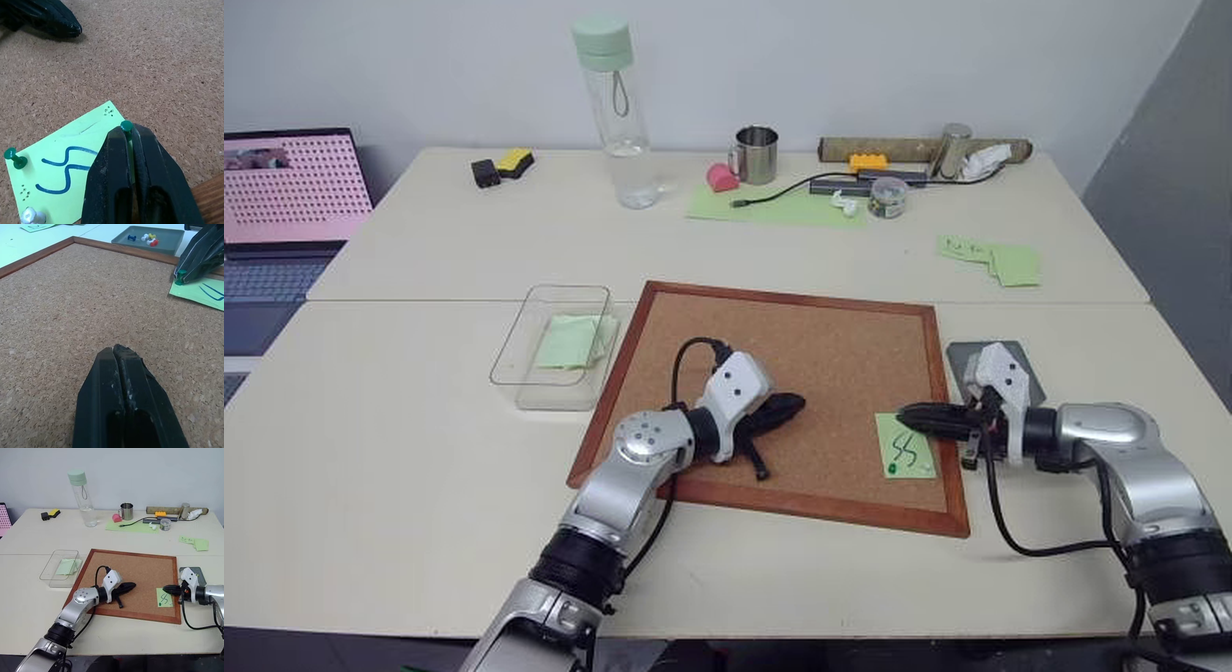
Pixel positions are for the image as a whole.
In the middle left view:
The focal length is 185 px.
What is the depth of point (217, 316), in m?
0.134
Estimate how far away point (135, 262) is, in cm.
20.2
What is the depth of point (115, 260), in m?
0.208
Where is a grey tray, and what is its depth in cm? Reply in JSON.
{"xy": [122, 237], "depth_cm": 28.1}
